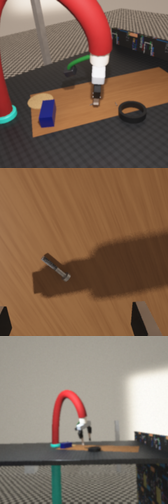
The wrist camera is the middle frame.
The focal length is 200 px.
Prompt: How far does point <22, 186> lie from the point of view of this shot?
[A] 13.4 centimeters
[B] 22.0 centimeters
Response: [A]

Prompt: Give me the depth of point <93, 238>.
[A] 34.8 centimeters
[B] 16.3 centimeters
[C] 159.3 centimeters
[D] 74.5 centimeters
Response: [B]

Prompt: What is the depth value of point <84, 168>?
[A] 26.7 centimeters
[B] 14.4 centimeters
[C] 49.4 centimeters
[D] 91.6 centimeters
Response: [B]

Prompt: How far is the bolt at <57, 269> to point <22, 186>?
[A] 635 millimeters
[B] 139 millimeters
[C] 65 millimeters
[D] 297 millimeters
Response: [C]

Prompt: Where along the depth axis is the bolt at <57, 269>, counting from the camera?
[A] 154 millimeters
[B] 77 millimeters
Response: [A]

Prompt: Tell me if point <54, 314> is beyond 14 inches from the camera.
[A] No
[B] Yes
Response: [A]

